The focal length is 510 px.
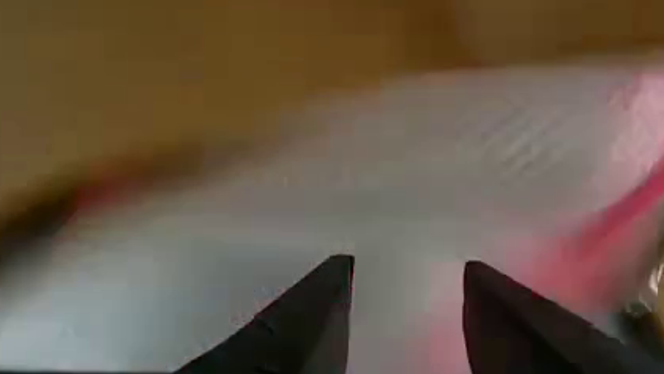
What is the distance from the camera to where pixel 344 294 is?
9.0 centimetres

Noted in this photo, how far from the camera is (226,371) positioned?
0.196 ft

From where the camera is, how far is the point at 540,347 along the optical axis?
0.069m

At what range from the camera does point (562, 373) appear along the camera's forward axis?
0.063 metres

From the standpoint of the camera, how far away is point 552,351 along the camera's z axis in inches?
2.58

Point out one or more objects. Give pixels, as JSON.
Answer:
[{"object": "clear pink-edged pouch", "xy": [513, 179]}]
